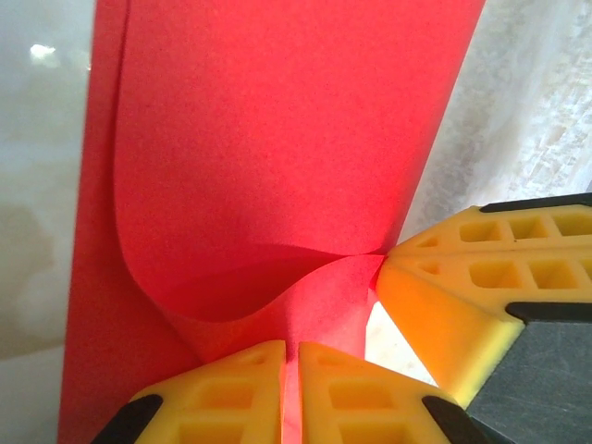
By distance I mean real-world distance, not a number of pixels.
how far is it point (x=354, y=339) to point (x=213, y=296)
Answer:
0.065 meters
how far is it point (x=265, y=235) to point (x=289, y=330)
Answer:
0.031 meters
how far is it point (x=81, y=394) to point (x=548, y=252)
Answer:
0.096 meters
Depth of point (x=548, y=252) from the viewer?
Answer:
0.079 meters
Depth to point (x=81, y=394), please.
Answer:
0.061 meters
